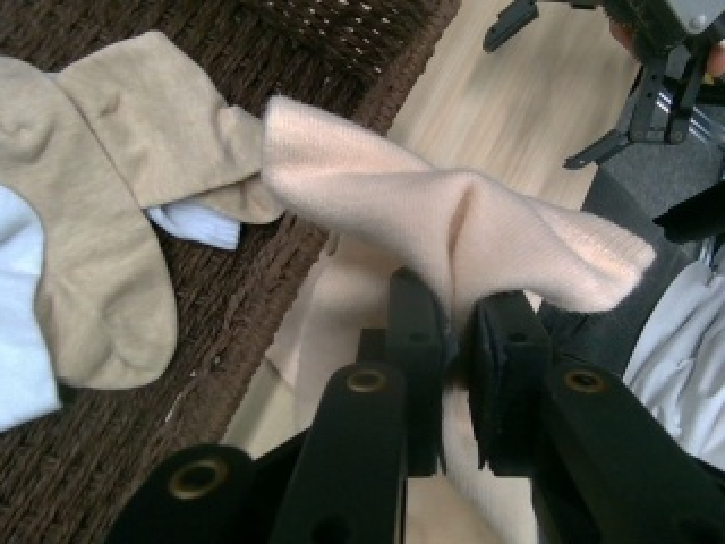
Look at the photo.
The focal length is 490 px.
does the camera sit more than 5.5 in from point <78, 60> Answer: yes
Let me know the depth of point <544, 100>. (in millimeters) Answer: 363 mm
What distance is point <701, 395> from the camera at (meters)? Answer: 0.370 m
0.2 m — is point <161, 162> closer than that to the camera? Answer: no
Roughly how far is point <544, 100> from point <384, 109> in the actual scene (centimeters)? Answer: 22.2 cm
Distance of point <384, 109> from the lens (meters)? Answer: 0.196 m
